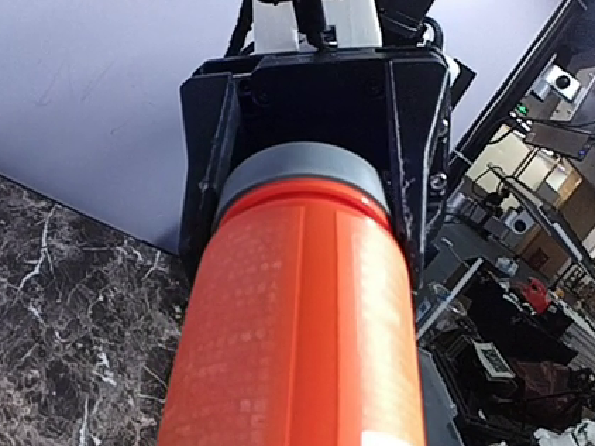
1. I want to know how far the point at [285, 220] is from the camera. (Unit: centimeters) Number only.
10.0
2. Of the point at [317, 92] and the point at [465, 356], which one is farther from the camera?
point at [465, 356]
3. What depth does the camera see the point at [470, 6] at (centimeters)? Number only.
66.8
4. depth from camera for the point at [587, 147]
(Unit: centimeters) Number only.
58.6
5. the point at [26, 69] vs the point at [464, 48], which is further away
point at [464, 48]
